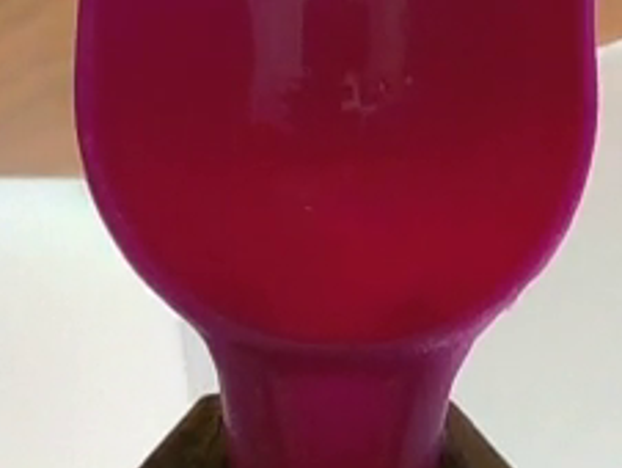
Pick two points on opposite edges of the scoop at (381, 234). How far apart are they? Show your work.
True span ≈ 4.3 cm
Edges: (114, 234), (562, 234)
Span in the image = 562 - 114 = 448 px
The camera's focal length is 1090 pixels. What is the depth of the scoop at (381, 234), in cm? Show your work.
Depth = focal length × true span / span in the image = 1090 × 4.3 / 448 = 10.5 cm
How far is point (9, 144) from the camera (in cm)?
59.0
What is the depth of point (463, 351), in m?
0.108
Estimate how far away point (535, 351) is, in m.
0.599
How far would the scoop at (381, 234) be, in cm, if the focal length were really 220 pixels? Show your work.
Depth = focal length × true span / span in the image = 220 × 4.3 / 448 = 2.1 cm
